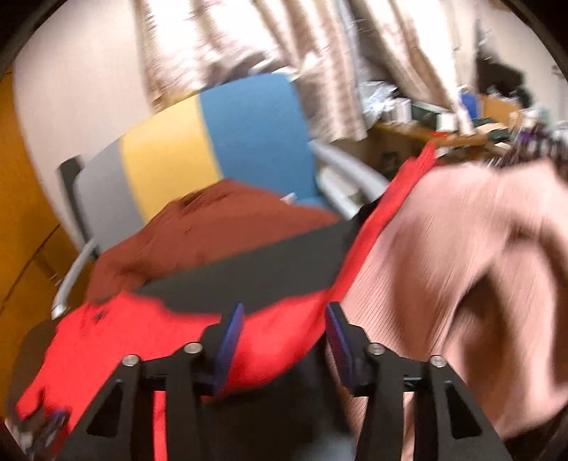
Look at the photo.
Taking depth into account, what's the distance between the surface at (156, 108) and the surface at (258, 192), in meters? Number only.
0.770
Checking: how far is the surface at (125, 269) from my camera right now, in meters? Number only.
0.574
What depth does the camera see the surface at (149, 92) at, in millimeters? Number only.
693
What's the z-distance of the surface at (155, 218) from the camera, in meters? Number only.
0.595
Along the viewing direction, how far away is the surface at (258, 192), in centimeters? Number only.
55.1
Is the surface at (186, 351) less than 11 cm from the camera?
Yes.
